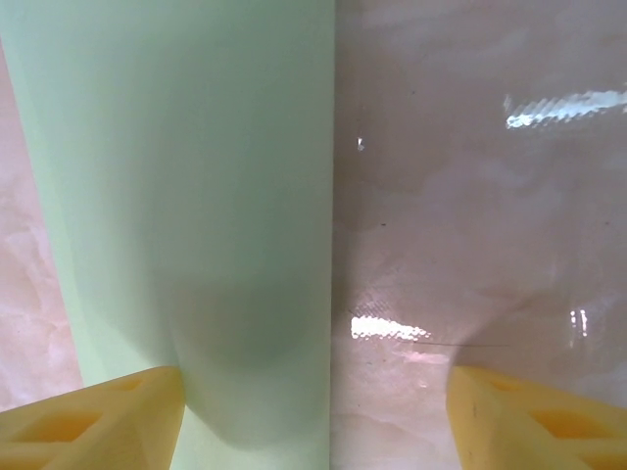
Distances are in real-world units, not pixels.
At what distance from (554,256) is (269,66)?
0.068 meters

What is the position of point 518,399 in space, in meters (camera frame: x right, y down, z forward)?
(0.038, 0.030, 0.072)

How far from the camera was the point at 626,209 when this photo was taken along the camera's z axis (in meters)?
0.072

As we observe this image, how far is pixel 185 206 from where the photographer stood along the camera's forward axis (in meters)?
0.085

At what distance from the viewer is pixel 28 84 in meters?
0.093

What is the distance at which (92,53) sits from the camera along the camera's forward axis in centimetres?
8.2

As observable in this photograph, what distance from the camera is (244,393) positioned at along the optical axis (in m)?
0.093

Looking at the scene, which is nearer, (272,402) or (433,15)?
(433,15)

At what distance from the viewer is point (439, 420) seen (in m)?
0.099

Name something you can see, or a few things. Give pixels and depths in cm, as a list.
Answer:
- paper [186, 196]: 8.4 cm

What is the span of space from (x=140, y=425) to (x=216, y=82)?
68mm

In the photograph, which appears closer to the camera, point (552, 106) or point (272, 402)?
point (552, 106)

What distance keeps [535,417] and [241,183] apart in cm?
7.1

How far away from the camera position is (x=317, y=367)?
0.313 feet

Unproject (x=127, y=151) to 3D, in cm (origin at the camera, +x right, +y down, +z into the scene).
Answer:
(-4.2, -2.0, 8.6)

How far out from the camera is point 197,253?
0.087 m
